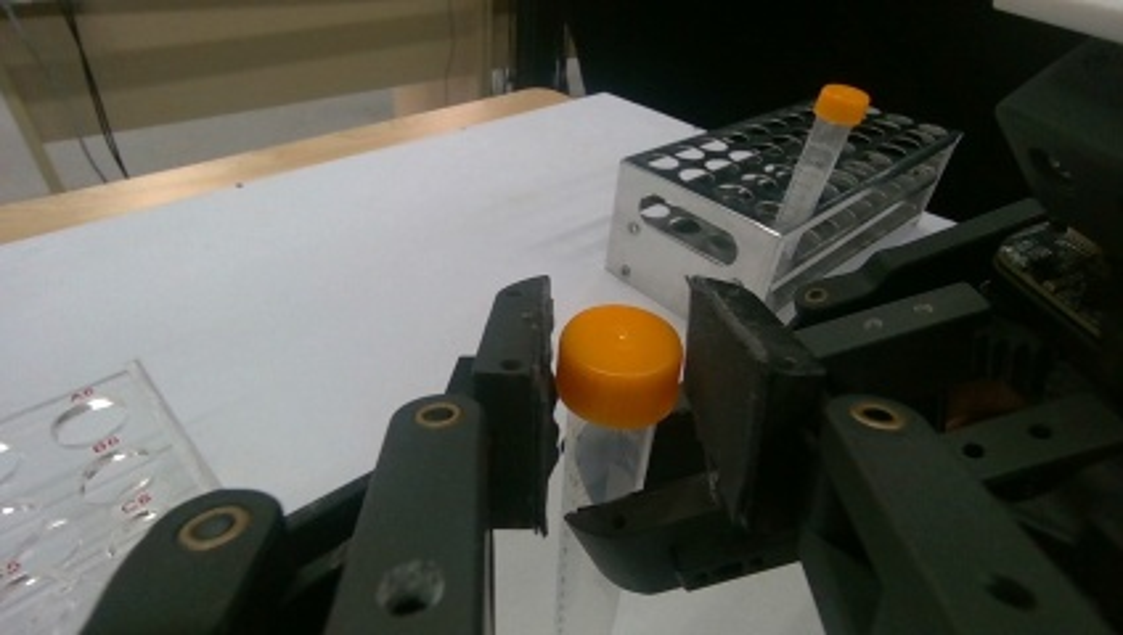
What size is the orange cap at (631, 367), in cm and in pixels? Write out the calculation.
Physical size ≈ 1.9 cm
Edge pixels: (560, 361), (679, 372)
Size in the image = √((679 − 560)² + (372 − 361)²) = 120 px
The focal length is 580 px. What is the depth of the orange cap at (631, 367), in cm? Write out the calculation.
Distance = focal length × physical size / size in the image = 580 × 1.9 / 120 = 9.2 cm
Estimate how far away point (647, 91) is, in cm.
138.5
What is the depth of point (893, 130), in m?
0.39
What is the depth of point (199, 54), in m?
1.30
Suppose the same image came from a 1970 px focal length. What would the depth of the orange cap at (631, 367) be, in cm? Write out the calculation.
Distance = focal length × physical size / size in the image = 1970 × 1.9 / 120 = 31.2 cm
